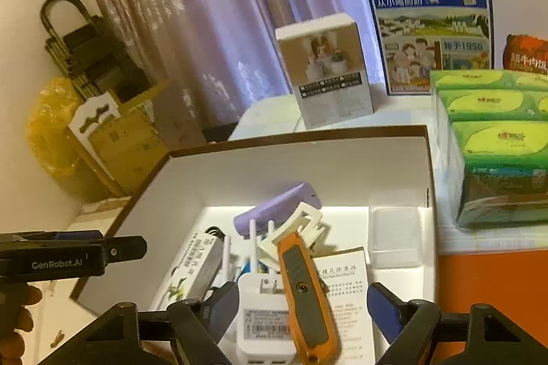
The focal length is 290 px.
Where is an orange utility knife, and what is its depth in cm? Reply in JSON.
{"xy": [311, 322], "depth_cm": 22.5}
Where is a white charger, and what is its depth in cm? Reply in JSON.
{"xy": [263, 336], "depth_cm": 24.5}
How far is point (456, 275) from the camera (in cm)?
27.5
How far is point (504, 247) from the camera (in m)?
0.272
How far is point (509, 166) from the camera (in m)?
0.230
